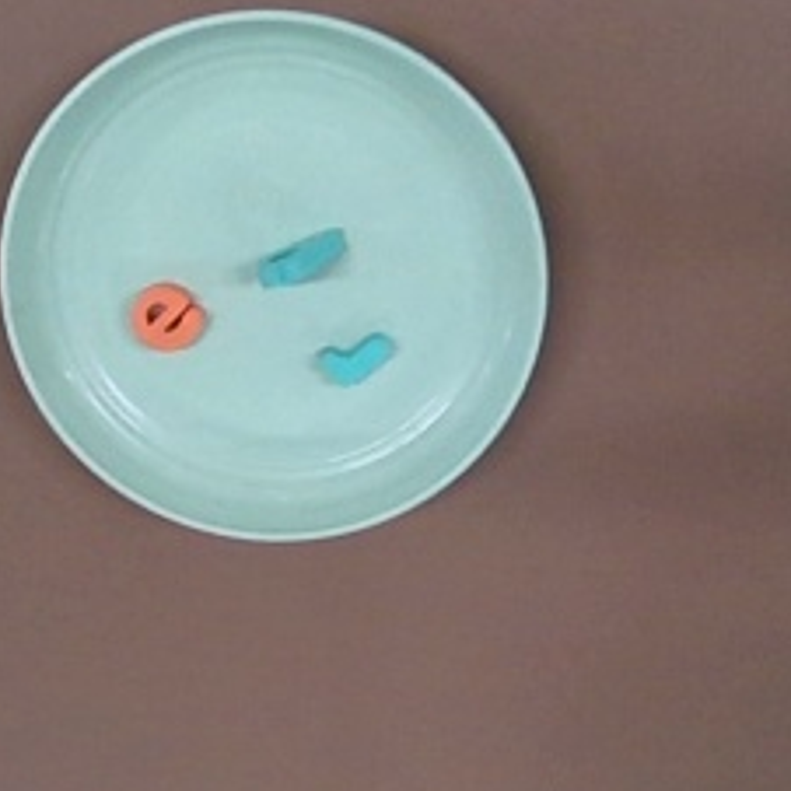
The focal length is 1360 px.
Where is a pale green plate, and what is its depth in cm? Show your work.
Pixel: (225, 138)
Edges: (1, 274), (544, 274)
Size in pixels = 544 - 1 = 543 px
Real size: about 19.6 cm
Depth = focal length * real size / size in pixels = 1360 * 19.6 / 543 = 49.1 cm
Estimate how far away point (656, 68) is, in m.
0.484
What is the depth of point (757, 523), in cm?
55.1
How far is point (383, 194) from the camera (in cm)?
49.7
